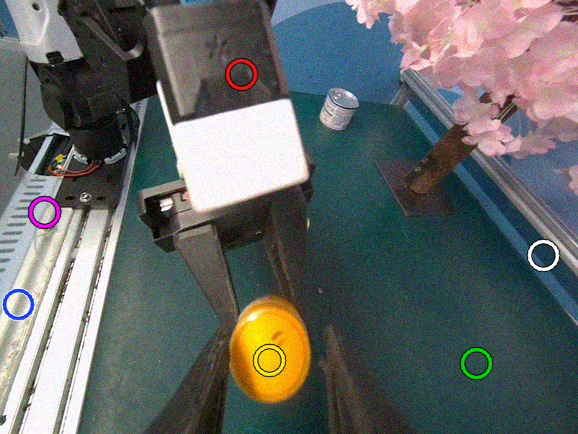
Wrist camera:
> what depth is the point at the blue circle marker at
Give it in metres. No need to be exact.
I'd say 0.24 meters.
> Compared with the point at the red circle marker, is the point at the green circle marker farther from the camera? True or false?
true
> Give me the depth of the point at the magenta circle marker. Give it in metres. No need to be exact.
I'd estimate 0.29 meters.
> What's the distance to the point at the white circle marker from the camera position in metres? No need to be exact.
Maybe 0.51 meters.
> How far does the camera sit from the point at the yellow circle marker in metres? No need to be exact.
0.10 meters, roughly.
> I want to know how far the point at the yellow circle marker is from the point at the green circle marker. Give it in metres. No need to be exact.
Close to 0.41 meters.
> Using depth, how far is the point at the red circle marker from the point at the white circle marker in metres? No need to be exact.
I get 0.68 meters.
